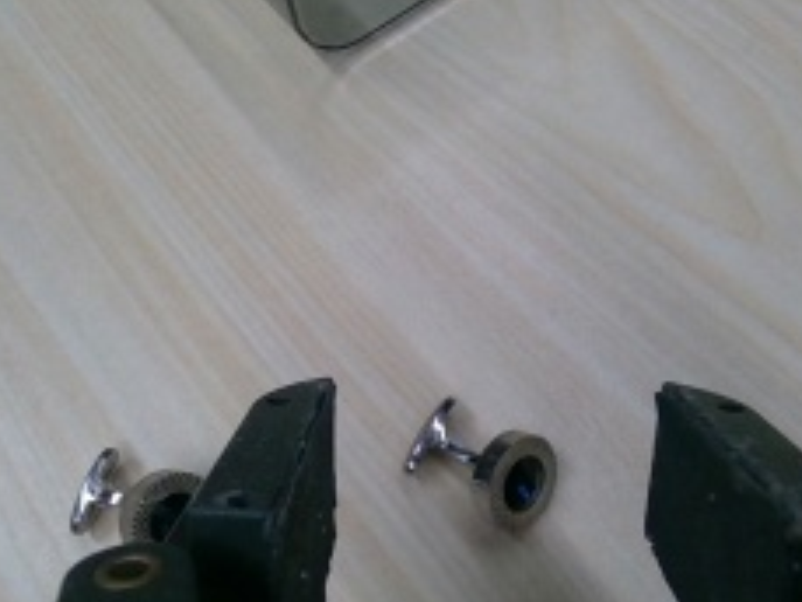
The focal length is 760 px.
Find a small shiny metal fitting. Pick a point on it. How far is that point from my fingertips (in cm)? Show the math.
Where the fingertips would meet: pixel (479, 425), depth ~ 11.2 cm
Small shiny metal fitting: pixel (516, 467), depth ~ 14.1 cm
Forward = object depth - fingertip depth = 14.1 - 11.2 = 2.9 cm
Right of the fingertips ~ 0.9 cm
Down from the fingertips ~ 0.9 cm
Distance = sqrt(forward**2 + right**2 + down**2) = sqrt(2.9**2 + 0.9**2 + 0.9**2) = 3.2 cm
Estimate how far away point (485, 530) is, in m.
0.146
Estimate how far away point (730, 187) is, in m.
0.169
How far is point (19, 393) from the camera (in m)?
0.162
